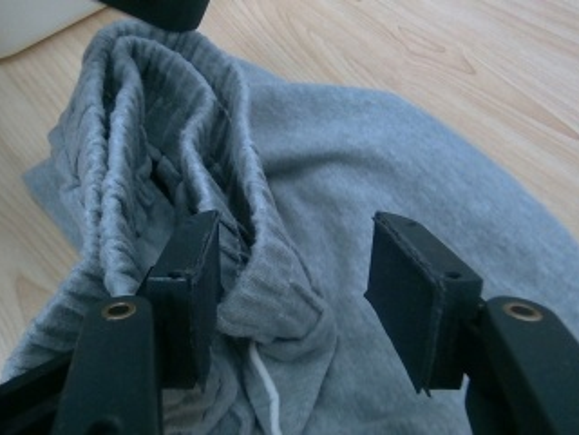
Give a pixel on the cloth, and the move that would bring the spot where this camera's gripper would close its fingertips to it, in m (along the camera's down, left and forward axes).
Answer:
(180, 116), offset (-0.047, 0.045, 0.043)

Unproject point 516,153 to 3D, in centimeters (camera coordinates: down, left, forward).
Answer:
(-3.6, -12.7, 22.9)

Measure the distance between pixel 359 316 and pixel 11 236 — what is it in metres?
0.181

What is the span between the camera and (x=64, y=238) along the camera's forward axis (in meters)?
0.198

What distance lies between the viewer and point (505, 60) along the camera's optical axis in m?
0.263

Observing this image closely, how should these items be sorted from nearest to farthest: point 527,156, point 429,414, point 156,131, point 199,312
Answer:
point 199,312, point 429,414, point 156,131, point 527,156

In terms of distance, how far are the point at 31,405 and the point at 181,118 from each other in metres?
0.120

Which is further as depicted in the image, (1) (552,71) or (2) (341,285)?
(1) (552,71)

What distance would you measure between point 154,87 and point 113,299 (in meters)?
0.109

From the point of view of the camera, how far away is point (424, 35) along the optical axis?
0.273 m

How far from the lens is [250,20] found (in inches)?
10.96

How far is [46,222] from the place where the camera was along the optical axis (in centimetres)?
20.2

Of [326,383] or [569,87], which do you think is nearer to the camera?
[326,383]

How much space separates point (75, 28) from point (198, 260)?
0.281 meters

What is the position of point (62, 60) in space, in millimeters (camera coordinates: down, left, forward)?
(-107, 156, 258)

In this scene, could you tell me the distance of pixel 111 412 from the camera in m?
0.045

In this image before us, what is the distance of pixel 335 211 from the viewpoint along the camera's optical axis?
0.559 ft

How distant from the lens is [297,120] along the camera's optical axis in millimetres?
177
